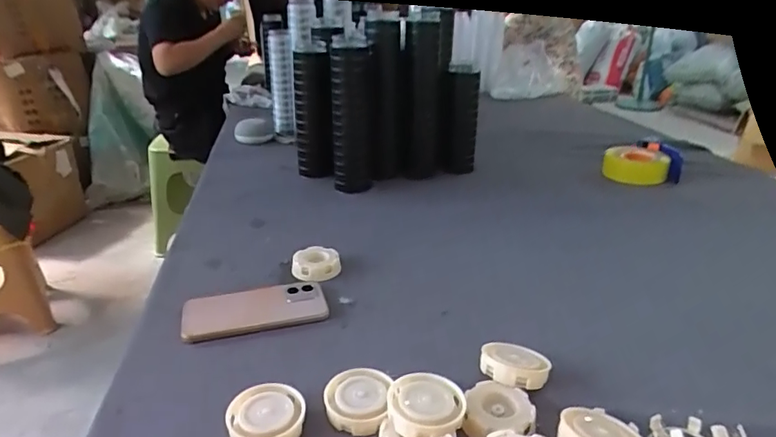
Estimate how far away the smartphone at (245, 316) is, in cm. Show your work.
Edge pixels: (180, 323), (325, 297)
Physical size parallel to the image plane ~ 17.9 cm
Size in pixels = sqrt((325 - 180)**2 + (323 - 297)**2) = 147 px
Focal length ~ 510 px
Distance from the camera = focal length * physical size / size in pixels = 510 * 17.9 / 147 = 62.1 cm
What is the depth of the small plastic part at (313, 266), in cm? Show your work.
Edge pixels: (291, 264), (341, 264)
Physical size parallel to the image plane ~ 7.0 cm
Size in pixels = 341 - 291 = 50 px
Distance from the camera = focal length * physical size / size in pixels = 510 * 7.0 / 50 = 71.4 cm
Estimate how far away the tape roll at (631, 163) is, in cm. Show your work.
Edge pixels: (602, 161), (668, 171)
Physical size parallel to the image plane ~ 14.6 cm
Size in pixels = sqrt((668 - 602)**2 + (171 - 161)**2) = 67 px
Distance from the camera = focal length * physical size / size in pixels = 510 * 14.6 / 67 = 111.1 cm
